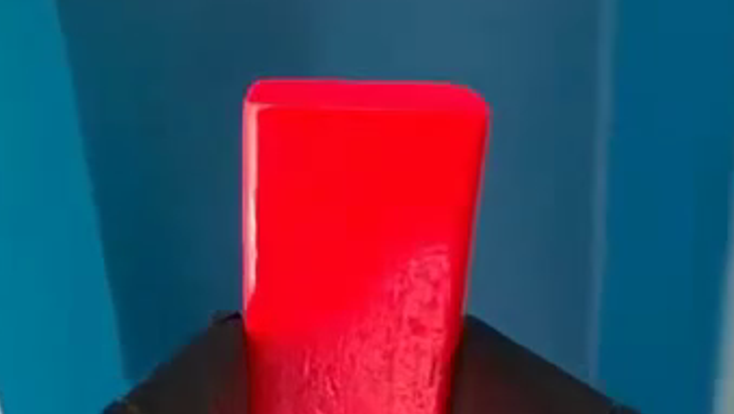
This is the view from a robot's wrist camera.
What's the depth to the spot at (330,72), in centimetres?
21.5 centimetres
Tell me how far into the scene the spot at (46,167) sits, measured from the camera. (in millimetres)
198 millimetres
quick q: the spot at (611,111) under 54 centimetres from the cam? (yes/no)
Yes
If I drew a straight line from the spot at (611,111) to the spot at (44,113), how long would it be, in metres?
0.168 metres
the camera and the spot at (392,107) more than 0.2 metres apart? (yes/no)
No
